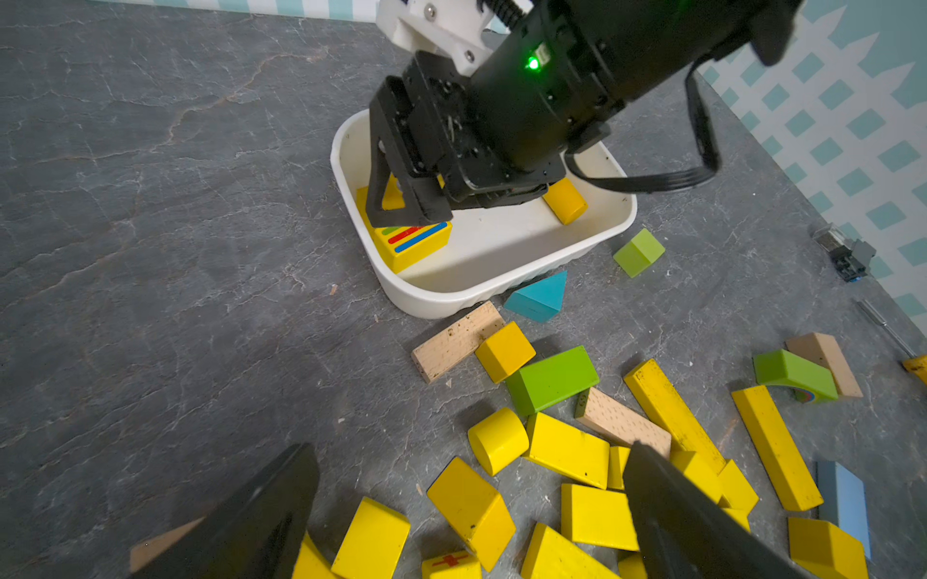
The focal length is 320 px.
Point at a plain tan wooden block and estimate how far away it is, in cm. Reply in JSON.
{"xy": [439, 354], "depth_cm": 23.4}
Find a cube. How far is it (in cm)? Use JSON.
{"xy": [639, 254], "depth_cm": 31.9}
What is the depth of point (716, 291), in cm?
36.3
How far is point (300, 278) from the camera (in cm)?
24.6
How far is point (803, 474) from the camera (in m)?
0.271
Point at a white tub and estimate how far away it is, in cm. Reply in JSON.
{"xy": [510, 244], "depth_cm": 30.9}
